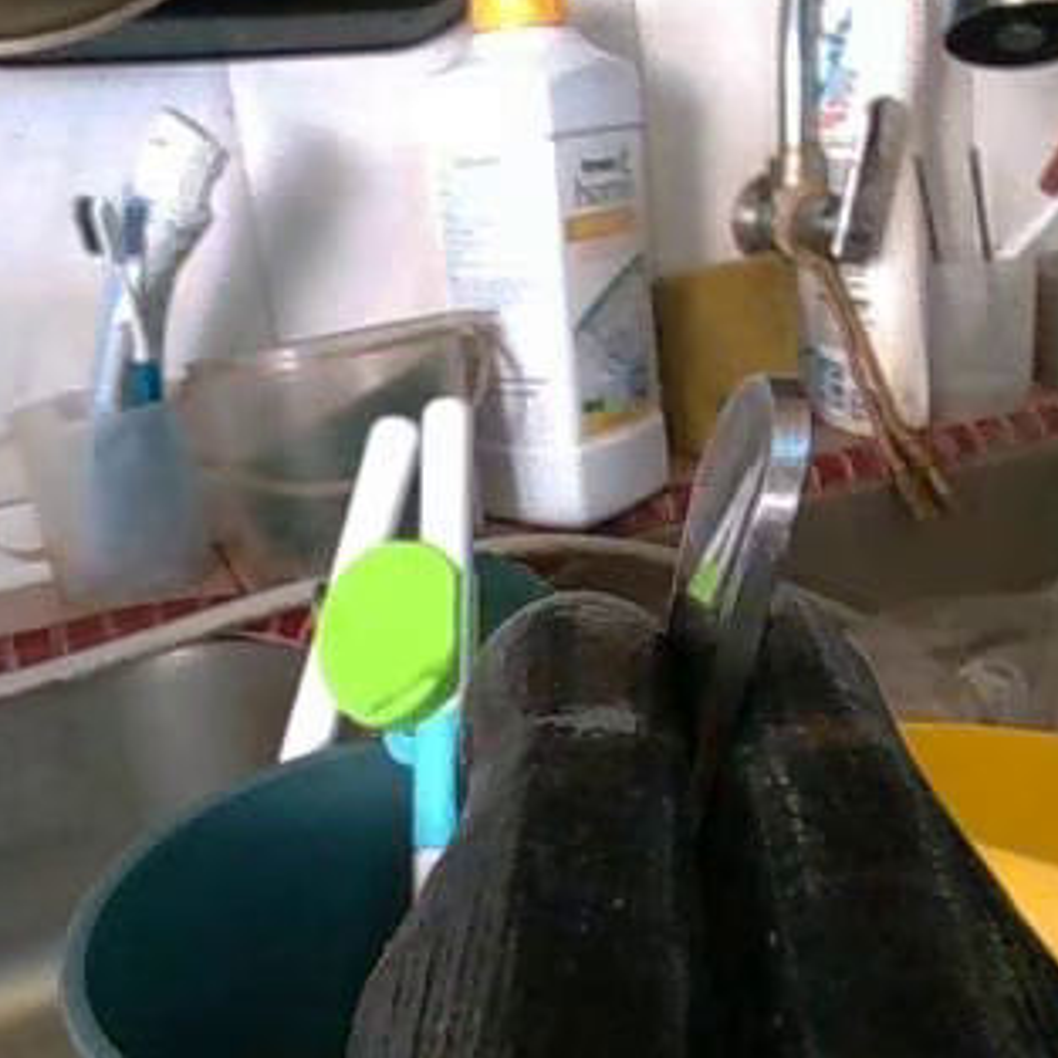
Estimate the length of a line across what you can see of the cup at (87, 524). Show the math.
Actual span ~ 8.7 cm
Edges: (63, 393), (102, 599)
Apparent span = sqrt((102 - 63)**2 + (599 - 393)**2) = 210 px
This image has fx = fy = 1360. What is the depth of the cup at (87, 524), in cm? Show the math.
Depth = focal length * actual span / apparent span = 1360 * 8.7 / 210 = 56.3 cm
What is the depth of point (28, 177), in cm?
56.8
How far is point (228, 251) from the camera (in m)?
0.61
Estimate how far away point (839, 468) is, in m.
0.67
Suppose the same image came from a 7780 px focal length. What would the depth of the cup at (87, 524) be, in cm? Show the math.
Depth = focal length * actual span / apparent span = 7780 * 8.7 / 210 = 322.3 cm
